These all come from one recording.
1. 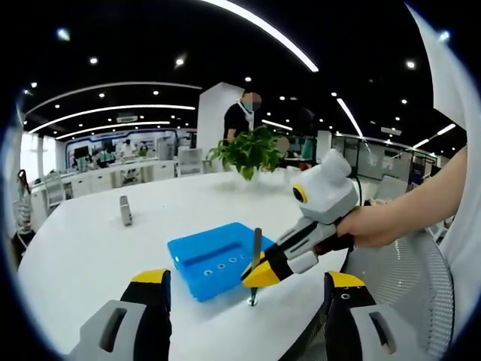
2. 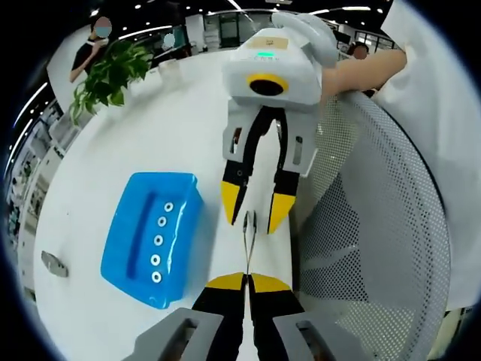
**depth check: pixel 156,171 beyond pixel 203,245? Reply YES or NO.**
YES

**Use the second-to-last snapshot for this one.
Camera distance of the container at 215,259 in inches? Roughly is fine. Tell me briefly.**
Depth: 12 inches.

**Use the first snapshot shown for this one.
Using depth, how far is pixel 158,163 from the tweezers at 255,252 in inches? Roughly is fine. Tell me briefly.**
Just about 107 inches.

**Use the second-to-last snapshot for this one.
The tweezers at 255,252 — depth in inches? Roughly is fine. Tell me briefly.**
It's 8 inches away.

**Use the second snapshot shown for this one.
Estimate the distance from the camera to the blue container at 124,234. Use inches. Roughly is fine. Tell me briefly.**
Around 7 inches.

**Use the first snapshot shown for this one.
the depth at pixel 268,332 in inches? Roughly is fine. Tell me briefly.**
The depth is 6 inches.

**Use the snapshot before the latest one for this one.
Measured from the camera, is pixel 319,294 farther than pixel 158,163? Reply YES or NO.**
NO

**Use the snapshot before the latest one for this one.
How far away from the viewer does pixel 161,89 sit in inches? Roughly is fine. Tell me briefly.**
Depth: 121 inches.

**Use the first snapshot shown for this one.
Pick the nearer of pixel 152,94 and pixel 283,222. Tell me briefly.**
That's pixel 283,222.

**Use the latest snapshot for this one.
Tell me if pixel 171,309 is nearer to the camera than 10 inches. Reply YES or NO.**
YES

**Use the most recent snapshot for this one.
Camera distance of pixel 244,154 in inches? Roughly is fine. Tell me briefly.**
About 6 inches from the camera.

